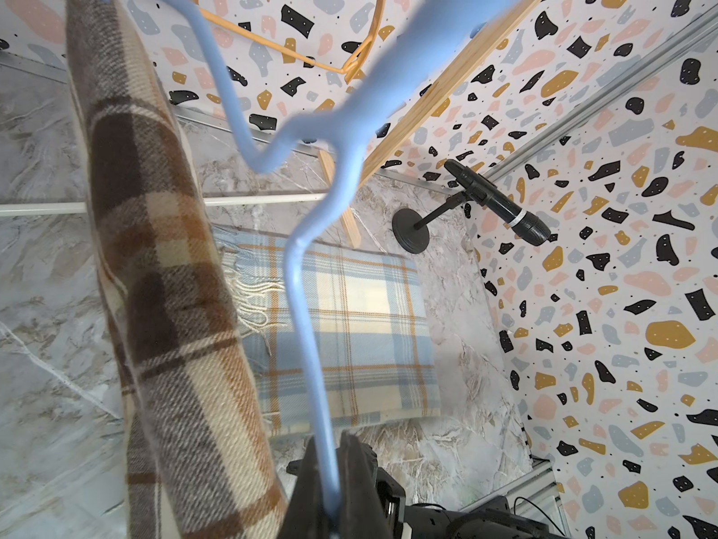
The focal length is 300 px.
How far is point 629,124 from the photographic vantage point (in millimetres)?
710

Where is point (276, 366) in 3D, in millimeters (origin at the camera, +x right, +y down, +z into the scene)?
(-128, 141, 451)

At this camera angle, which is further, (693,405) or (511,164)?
(511,164)

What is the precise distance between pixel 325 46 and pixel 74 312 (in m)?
0.52

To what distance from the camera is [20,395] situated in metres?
0.30

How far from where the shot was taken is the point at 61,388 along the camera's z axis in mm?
318

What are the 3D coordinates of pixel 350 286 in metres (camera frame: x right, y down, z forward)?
(-0.020, 0.032, 0.583)

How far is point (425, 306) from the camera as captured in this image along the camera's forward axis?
70.6 centimetres

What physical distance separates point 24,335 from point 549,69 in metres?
0.94

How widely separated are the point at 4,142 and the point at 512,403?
3.435 feet

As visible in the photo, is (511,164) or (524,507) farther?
(511,164)

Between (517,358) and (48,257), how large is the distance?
994 millimetres

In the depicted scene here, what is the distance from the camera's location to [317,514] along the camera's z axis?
6.2cm

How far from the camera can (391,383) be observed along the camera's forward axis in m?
0.56

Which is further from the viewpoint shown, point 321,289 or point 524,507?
point 524,507

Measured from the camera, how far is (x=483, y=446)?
0.67 meters

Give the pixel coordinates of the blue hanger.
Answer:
(304,308)

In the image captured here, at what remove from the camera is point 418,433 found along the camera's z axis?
1.911 ft
